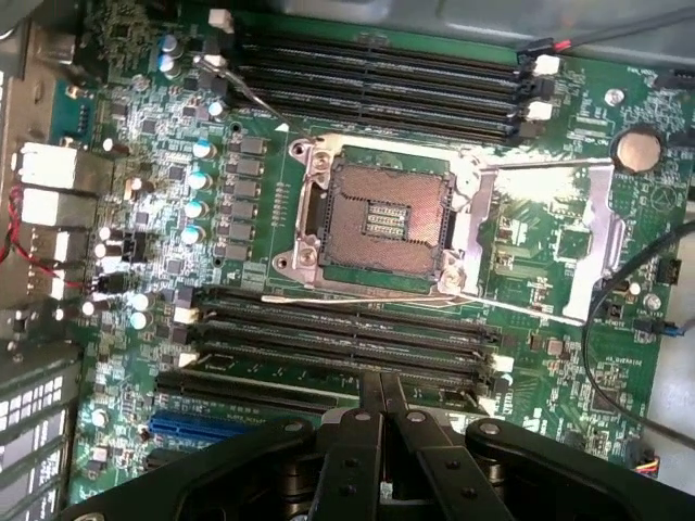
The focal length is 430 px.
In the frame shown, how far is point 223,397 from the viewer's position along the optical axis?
207mm

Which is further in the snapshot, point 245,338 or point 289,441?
point 245,338

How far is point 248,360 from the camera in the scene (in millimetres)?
205

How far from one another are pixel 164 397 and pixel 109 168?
0.387ft

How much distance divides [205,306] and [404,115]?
133 millimetres

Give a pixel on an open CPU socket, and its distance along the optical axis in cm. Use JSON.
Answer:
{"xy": [380, 217], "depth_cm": 20.7}

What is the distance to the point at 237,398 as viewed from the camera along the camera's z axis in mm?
207

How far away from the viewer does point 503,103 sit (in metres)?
0.202

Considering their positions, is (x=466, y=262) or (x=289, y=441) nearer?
(x=289, y=441)

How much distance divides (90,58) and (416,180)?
6.37 inches

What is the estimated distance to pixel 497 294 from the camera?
0.209m

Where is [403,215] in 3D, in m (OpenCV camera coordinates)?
(0.027, -0.024, 0.207)

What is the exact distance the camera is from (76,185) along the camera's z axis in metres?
0.185

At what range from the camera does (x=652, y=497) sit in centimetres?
7.5

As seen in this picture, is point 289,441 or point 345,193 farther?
point 345,193

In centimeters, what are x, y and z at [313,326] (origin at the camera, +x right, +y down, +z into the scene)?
(-1.6, 3.0, 20.8)

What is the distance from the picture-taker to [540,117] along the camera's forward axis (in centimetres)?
18.8

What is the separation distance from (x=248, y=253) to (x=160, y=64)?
3.88 inches
